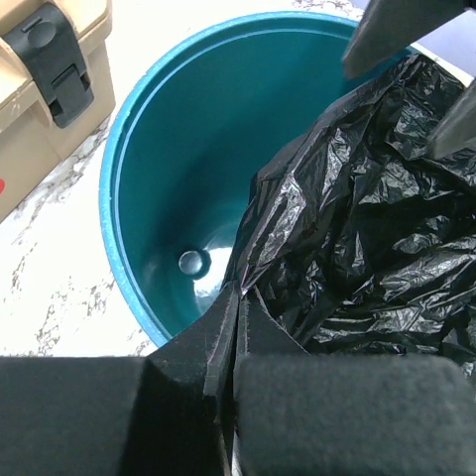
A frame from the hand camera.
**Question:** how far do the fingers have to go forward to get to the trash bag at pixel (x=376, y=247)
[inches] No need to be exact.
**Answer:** around 2 in

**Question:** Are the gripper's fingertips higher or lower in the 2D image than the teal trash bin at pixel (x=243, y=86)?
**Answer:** lower

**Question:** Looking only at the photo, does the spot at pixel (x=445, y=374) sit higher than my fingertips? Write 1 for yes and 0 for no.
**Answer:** 0

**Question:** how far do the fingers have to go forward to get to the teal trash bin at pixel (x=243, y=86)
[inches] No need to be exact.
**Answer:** around 7 in

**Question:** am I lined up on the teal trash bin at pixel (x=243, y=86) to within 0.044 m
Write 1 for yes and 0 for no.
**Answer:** 1

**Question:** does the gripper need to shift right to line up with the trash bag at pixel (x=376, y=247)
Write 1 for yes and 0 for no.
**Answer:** 1

